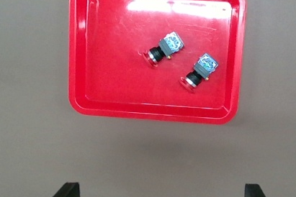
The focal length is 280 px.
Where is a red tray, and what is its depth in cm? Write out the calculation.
Position in the image: (93, 53)
Edge pixels: (69, 44), (242, 55)
Apparent span = √((242 − 69)² + (55 − 44)²) = 173 px
True span ≈ 33.1 cm
Distance = focal length × true span ÷ apparent span = 280 × 33.1 ÷ 173 = 53.6 cm
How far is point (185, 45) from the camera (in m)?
0.552
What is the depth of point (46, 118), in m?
0.587
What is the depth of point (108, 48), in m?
0.559
